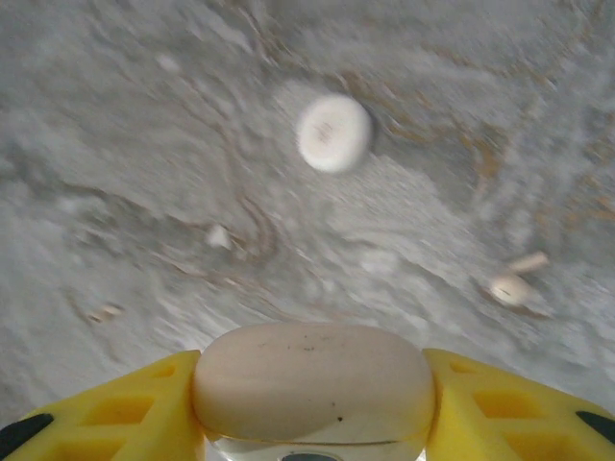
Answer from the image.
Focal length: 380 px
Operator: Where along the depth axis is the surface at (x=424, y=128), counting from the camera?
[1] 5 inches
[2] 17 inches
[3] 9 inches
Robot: [3]
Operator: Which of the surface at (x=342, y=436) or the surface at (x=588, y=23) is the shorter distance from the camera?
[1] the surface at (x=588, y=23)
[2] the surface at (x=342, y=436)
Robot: [2]
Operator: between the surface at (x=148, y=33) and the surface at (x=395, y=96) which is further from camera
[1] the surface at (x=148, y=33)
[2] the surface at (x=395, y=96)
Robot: [1]
